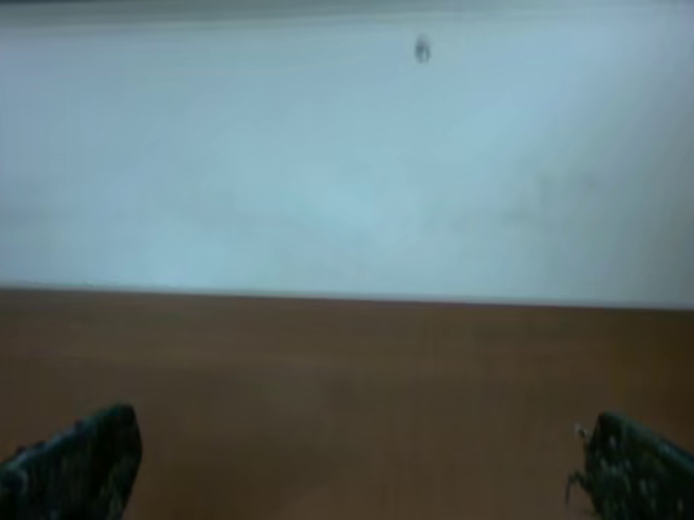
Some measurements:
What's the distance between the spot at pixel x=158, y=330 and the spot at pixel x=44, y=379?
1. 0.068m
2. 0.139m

2

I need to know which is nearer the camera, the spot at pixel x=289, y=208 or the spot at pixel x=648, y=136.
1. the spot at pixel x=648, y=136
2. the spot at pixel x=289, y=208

1

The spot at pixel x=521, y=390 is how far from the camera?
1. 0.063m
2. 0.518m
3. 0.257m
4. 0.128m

2

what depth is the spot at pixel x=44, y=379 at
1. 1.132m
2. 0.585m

2

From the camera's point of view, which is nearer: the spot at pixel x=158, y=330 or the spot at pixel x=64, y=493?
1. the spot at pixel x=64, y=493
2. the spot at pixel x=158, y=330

1

